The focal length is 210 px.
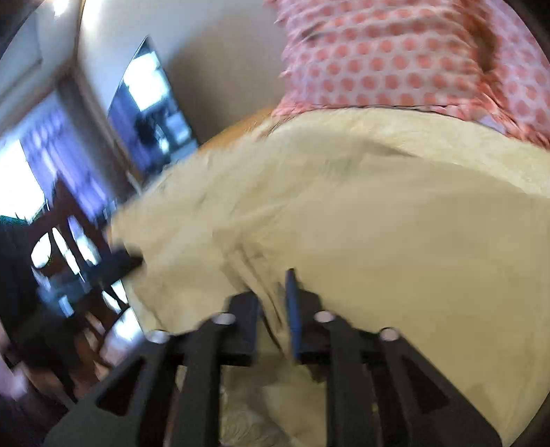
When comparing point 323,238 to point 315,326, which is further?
point 323,238

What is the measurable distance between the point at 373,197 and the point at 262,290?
4.17 inches

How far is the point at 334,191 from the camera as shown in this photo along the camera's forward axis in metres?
0.174

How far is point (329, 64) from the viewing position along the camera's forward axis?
326 millimetres

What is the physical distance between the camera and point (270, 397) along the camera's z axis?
74mm

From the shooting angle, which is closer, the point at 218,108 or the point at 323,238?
the point at 323,238

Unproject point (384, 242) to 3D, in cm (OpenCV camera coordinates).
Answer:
(6.7, 1.1, 11.9)

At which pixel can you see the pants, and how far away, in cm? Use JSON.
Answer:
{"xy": [378, 224], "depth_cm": 12.9}

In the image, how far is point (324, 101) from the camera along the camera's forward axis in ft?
1.272

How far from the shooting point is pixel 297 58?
370 millimetres

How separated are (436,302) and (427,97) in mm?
346

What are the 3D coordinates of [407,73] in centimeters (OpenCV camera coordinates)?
(22.5, -25.6, 24.3)

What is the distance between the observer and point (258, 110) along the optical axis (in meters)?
0.681

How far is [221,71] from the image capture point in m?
0.634

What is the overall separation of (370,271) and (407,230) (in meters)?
0.038

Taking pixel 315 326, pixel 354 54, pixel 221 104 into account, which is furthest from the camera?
pixel 221 104

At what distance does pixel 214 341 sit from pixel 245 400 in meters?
0.045

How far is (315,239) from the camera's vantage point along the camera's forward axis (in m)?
0.141
